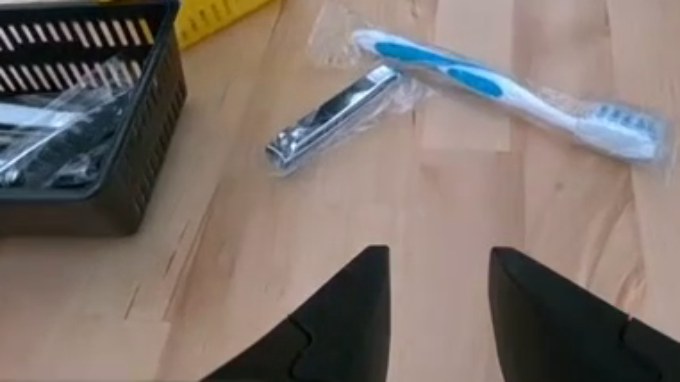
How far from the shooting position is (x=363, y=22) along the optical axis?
12.57 inches

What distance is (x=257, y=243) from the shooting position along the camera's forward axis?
0.250 m

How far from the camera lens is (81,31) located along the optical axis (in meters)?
0.287

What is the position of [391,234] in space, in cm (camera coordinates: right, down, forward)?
(2.2, 1.8, 24.2)

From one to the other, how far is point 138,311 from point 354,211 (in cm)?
9.6

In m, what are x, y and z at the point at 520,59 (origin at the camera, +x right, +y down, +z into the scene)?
(0.092, -0.067, 0.285)

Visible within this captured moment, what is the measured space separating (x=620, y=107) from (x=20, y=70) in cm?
29.6

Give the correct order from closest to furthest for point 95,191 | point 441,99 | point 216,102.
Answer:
1. point 95,191
2. point 441,99
3. point 216,102

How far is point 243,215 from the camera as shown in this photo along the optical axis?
0.851 ft

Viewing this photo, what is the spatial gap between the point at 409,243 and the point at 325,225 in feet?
0.122

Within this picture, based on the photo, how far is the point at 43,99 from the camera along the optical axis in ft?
1.011

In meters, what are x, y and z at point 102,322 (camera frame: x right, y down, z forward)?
(-0.094, 0.052, 0.241)

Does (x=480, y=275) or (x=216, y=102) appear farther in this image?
(x=216, y=102)

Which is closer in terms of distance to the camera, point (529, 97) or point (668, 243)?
point (668, 243)

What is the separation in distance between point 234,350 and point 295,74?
0.480 feet

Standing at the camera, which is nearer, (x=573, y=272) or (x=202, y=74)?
(x=573, y=272)

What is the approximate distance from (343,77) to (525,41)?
96 millimetres

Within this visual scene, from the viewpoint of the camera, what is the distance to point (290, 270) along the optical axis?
0.240 m

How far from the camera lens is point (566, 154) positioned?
249mm

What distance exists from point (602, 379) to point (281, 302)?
18.1 centimetres

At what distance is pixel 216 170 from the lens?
277 millimetres

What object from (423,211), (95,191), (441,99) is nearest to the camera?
(95,191)

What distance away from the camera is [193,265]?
0.249m
